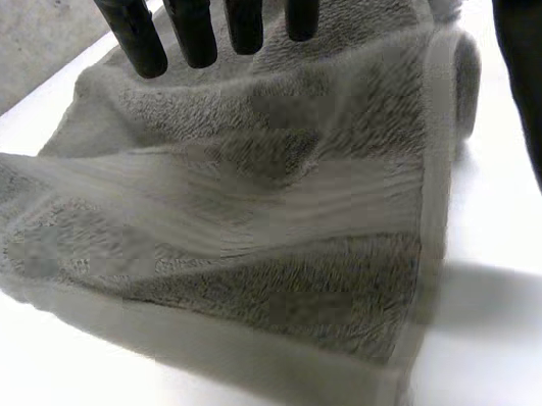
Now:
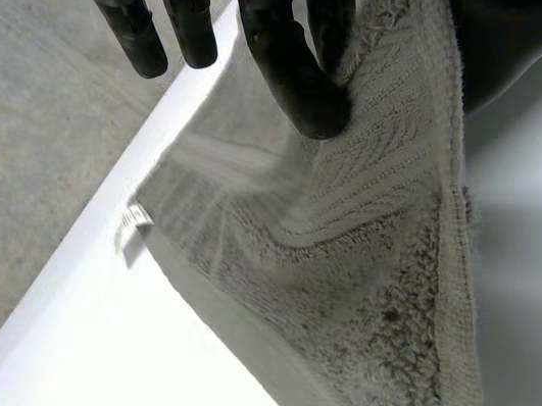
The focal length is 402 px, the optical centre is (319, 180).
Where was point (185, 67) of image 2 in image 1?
[47, 83]
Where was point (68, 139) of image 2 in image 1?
out of view
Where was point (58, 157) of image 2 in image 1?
out of view
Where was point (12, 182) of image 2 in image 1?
out of view
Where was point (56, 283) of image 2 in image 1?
out of view
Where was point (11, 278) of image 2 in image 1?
out of view
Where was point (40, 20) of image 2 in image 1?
out of view
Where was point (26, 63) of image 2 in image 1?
out of view
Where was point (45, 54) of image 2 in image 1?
out of view
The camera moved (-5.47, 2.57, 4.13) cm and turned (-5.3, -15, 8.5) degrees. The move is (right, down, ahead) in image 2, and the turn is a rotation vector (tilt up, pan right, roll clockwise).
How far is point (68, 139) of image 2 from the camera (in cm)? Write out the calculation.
Same point in image 1: out of view, so can't triangulate
Estimated depth ≈ 57.0 cm
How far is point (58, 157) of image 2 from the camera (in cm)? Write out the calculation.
Same point in image 1: out of view, so can't triangulate
Estimated depth ≈ 56.1 cm
